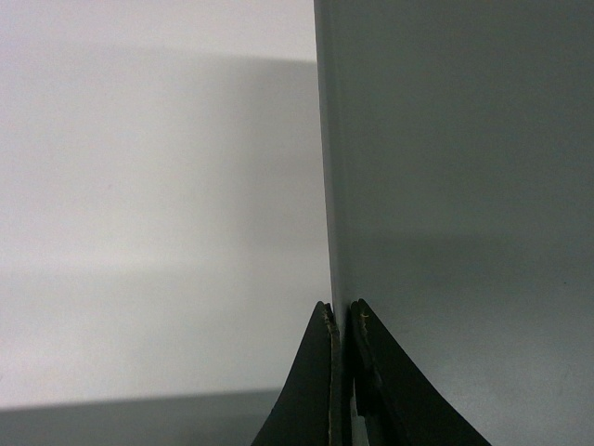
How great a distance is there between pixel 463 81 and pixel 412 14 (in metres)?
0.034

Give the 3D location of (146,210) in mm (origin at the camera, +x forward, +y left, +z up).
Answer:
(216, 92, 12)

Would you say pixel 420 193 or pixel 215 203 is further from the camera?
pixel 215 203

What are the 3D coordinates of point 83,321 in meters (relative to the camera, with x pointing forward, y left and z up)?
(0.197, 0.117, -0.047)

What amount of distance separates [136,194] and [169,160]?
2.9 centimetres

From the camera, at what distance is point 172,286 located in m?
0.206

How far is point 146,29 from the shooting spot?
26.0 cm

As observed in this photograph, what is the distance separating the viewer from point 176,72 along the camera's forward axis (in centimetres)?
25.2

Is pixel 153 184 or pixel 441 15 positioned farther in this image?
pixel 153 184

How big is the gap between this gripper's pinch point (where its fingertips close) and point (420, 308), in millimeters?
26

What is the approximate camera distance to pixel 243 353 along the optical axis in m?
0.201

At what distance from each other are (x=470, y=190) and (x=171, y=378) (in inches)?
6.66

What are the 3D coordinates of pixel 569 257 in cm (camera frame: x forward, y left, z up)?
(12.1, -8.5, -0.8)

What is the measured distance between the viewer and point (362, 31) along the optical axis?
0.464 ft

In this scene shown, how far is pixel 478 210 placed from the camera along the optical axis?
12.3 centimetres

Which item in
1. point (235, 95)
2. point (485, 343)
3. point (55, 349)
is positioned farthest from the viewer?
point (235, 95)

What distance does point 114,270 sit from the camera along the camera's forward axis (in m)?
0.205

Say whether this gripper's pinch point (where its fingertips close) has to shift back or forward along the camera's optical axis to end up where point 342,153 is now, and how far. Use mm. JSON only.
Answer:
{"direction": "forward", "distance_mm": 27}

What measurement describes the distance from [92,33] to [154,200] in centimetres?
13.3

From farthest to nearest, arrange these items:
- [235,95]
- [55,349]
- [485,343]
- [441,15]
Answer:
[235,95] → [55,349] → [441,15] → [485,343]

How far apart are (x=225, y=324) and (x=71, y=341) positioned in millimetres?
79

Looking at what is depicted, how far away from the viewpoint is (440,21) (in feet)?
0.482

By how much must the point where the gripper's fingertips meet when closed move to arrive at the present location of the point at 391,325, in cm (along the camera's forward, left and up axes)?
(0.7, -1.5, -0.4)

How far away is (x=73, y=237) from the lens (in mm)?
207

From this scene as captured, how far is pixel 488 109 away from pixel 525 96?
0.017 meters

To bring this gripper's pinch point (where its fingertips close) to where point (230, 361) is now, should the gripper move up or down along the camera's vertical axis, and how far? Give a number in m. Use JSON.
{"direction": "down", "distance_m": 0.047}

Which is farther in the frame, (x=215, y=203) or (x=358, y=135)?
(x=215, y=203)
